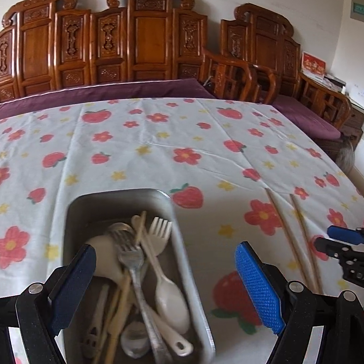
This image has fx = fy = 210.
<question>Of the metal fork near 133,264 and the metal tray near 166,263, which one is farther from the camera?</question>
<answer>the metal tray</answer>
<question>Camera distance of the flowered tablecloth near 116,150, in m?</question>
<answer>0.388 metres</answer>
<question>So how far away from us is the point at 6,120 in this picture, in m?</question>
<answer>0.468 metres</answer>
<question>In terms of depth, which comes first from the camera: the white plastic fork near 161,231 or the white spoon near 171,299?</question>
<answer>the white spoon</answer>
<question>Determine whether the point at 313,158 is positioned at a distance of less than 0.2 metres from the camera.</question>
<answer>no</answer>
<question>Is the point at 287,180 or the point at 292,345 the nearer one?</question>
<answer>the point at 292,345</answer>
